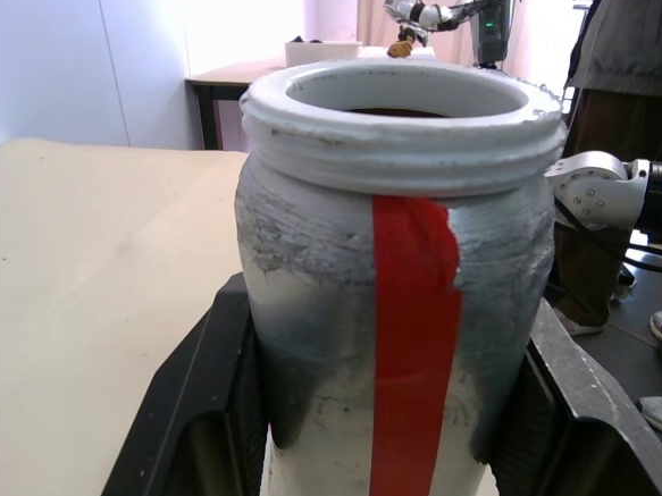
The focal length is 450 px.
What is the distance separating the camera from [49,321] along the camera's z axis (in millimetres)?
347

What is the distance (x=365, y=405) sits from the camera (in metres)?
0.061

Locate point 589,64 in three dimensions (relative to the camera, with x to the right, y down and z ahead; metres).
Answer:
(0.573, -0.408, 0.975)

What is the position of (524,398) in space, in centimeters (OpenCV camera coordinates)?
(2.8, 2.2, 6.4)

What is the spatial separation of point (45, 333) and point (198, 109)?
868mm

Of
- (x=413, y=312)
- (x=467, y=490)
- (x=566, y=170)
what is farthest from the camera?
(x=566, y=170)

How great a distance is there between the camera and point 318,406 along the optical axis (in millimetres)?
64

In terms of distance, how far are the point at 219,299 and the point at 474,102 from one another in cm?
5.1

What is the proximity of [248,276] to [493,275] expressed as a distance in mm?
33

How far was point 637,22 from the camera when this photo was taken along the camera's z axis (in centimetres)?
92.5

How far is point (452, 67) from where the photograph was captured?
2.74 inches

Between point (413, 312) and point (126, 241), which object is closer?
point (413, 312)

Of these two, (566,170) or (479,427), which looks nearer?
(479,427)

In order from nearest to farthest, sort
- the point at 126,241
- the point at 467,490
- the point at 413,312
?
the point at 413,312 < the point at 467,490 < the point at 126,241

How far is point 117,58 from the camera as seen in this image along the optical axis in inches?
34.45

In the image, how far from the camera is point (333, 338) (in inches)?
2.27

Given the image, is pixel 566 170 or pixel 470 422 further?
pixel 566 170

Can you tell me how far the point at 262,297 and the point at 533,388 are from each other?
0.131 feet

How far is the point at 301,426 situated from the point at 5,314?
384 mm

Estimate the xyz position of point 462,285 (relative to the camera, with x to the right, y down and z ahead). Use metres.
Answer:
(0.016, 0.005, 0.054)

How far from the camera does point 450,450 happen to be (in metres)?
0.067

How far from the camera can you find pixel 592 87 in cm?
97.7
